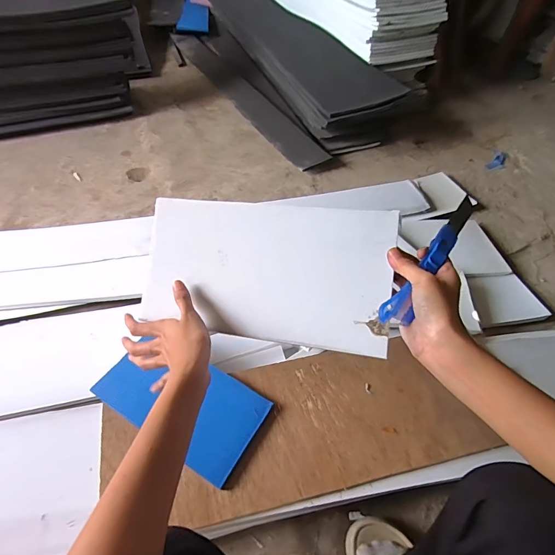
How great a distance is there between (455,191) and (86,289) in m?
1.070

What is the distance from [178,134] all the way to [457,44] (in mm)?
1197

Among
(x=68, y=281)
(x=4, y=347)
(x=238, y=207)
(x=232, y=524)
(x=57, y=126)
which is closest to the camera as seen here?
(x=238, y=207)

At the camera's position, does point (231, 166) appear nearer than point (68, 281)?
No

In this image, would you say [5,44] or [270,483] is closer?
[270,483]

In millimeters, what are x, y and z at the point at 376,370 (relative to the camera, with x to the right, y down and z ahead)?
(182, 170, 676)

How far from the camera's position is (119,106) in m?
1.483

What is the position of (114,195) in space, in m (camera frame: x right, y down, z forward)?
(-0.525, -0.265, 1.188)

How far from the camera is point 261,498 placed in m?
0.560

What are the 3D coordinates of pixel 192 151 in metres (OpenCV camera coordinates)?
(-0.307, -0.458, 1.340)

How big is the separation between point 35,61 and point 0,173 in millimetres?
425

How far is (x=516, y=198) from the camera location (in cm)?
114.0

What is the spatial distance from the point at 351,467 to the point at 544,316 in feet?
1.984

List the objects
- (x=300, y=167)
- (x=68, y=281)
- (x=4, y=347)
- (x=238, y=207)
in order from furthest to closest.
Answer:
1. (x=300, y=167)
2. (x=68, y=281)
3. (x=4, y=347)
4. (x=238, y=207)

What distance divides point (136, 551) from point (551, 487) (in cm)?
31.4

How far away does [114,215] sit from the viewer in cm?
110.5

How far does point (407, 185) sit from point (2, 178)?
1326mm

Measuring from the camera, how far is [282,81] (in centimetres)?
138.7

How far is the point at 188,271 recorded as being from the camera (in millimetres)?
434

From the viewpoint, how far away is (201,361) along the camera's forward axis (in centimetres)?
35.1

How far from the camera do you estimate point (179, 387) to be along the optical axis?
12.72 inches

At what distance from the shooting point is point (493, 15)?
5.483 feet

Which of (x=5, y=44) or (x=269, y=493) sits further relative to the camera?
(x=5, y=44)
